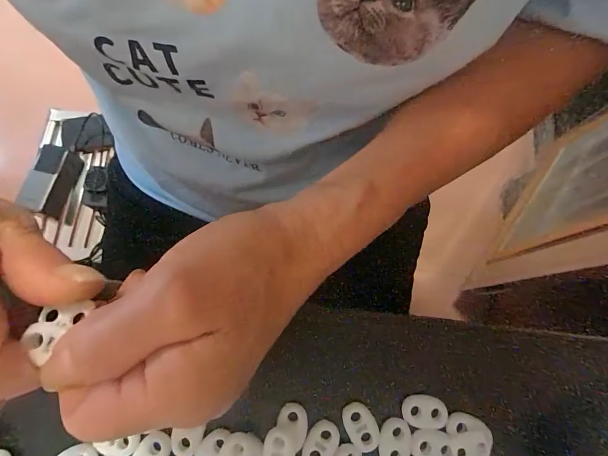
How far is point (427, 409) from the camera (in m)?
0.17
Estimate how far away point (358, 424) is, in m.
0.16
